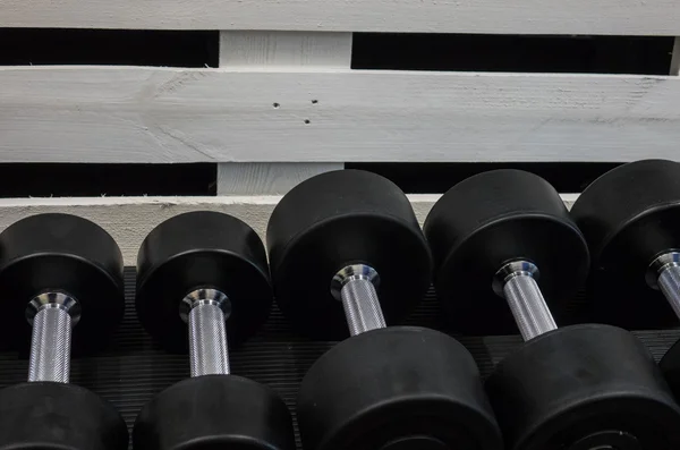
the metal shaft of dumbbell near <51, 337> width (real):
0.03 m
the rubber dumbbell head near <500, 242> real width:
0.16 m
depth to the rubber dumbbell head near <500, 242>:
1.34 m
